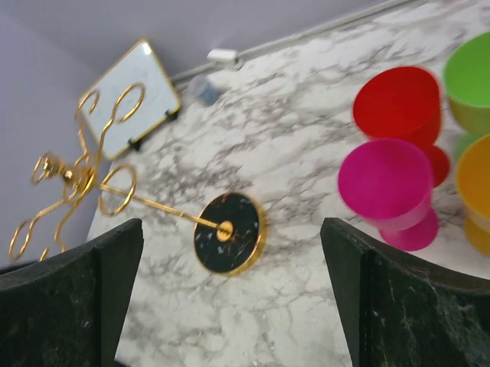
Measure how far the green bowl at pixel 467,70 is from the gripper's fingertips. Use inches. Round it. 11 in
